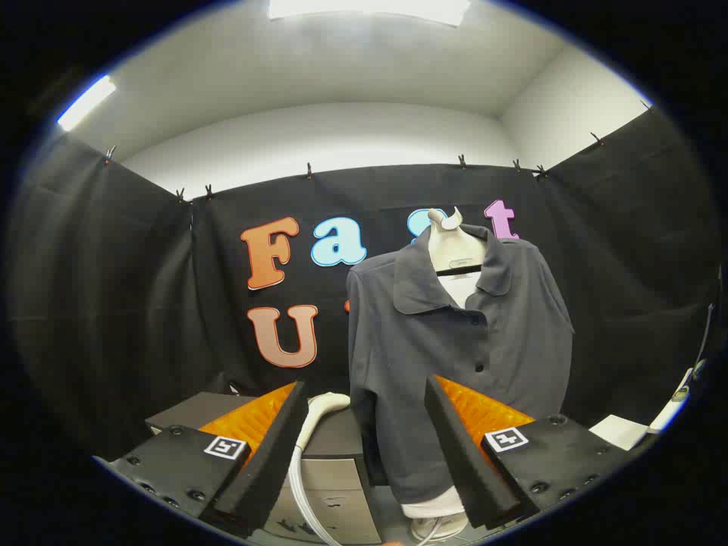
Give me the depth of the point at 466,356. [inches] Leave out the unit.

14.6

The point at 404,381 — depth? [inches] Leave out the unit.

14.4

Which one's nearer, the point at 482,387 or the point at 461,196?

point at 482,387

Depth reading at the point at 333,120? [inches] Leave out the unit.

54.5

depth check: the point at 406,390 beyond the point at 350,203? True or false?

false

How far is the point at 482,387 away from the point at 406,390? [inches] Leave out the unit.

5.4

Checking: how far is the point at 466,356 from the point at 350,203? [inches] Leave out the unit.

36.9

